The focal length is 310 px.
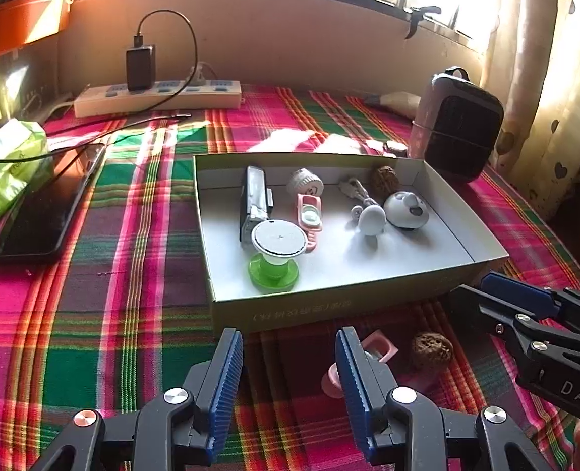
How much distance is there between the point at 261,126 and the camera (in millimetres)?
383

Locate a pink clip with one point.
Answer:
(377, 347)

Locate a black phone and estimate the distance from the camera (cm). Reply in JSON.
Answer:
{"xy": [41, 212], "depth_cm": 20.1}

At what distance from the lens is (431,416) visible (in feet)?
0.212

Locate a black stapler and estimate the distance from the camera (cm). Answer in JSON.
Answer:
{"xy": [252, 201], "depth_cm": 21.5}

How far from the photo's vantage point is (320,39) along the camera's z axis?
1.676ft

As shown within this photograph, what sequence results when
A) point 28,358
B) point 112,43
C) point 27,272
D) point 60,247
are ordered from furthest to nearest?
point 112,43, point 60,247, point 27,272, point 28,358

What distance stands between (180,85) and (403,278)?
41.4cm

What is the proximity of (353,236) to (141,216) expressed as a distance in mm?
172

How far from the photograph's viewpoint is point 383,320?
194mm

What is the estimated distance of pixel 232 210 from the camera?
0.807ft

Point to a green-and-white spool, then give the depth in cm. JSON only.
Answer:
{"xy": [276, 252], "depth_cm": 17.5}

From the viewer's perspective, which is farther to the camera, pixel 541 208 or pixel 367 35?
pixel 541 208

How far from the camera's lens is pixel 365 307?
7.43 inches

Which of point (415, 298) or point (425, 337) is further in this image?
point (415, 298)

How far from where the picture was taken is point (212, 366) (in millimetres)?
91

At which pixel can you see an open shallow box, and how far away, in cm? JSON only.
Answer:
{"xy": [449, 212], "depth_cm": 28.4}

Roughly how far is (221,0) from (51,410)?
60.5 centimetres

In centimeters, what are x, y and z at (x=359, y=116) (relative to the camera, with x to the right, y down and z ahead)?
(11.6, -20.2, 49.1)

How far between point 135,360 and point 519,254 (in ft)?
1.252

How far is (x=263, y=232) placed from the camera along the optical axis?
0.187m

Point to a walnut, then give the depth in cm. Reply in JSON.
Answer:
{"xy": [384, 179], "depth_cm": 28.5}

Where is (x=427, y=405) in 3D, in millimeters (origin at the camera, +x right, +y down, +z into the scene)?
(38, 45, 69)
